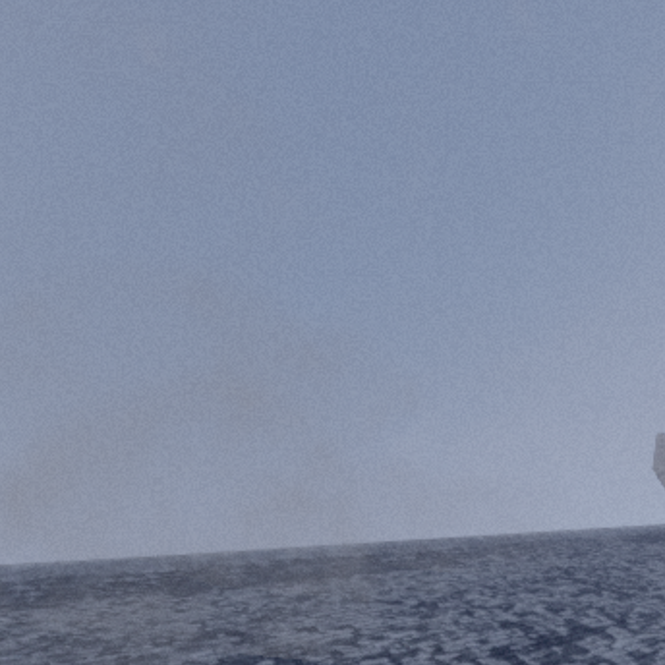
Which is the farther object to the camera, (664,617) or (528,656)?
(664,617)

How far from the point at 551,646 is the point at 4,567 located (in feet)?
26.6

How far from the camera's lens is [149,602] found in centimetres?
977

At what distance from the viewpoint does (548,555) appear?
14093 mm

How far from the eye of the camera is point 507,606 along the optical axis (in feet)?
33.4

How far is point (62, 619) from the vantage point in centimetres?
884

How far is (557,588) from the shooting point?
447 inches

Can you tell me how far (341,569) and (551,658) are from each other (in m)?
4.90

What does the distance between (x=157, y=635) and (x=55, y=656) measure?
4.03 feet

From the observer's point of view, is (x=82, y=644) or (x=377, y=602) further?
(x=377, y=602)

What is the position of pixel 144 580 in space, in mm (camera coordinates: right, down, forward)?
(-2846, 3991, 10425)

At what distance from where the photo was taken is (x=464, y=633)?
8.86 metres

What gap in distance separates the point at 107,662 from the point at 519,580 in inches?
302

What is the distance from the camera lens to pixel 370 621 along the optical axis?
9.23m

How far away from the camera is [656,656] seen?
8141 millimetres

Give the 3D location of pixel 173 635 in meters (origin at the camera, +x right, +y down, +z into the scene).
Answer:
(-1.98, 4.00, 8.50)

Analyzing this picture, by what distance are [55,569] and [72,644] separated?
2.46m

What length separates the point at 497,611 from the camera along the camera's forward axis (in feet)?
32.4

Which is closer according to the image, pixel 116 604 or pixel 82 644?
pixel 82 644

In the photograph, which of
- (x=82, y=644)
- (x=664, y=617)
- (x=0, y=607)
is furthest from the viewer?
(x=664, y=617)

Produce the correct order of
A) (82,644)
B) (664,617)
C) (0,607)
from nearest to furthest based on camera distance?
(82,644) → (0,607) → (664,617)

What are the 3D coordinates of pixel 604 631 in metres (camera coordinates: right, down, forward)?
(4.38, 4.82, 9.10)

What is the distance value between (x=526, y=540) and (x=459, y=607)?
6158mm
